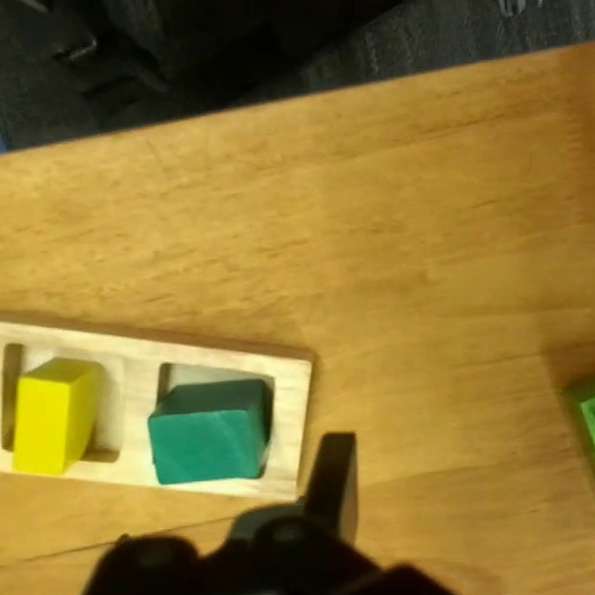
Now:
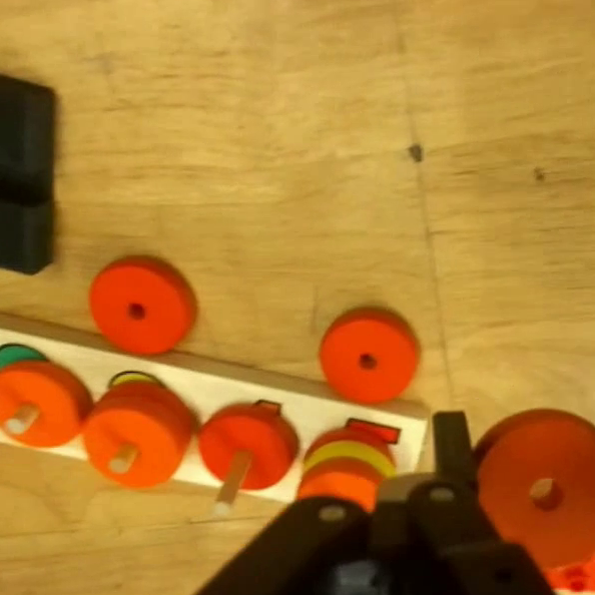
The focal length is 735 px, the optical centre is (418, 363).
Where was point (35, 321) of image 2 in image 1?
out of view
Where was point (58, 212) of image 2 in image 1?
out of view
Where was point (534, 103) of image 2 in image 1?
out of view
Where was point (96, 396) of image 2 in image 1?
out of view
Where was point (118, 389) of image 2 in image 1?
out of view
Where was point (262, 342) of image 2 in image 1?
out of view
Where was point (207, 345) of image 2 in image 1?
out of view
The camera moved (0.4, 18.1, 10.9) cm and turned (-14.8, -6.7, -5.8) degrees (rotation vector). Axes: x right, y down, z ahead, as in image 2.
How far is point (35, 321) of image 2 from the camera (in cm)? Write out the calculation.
Same point in image 1: out of view, so can't triangulate
Depth by eye: about 28.5 cm
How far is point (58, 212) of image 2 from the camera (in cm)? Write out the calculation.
Same point in image 1: out of view, so can't triangulate
Depth by eye: about 26.5 cm
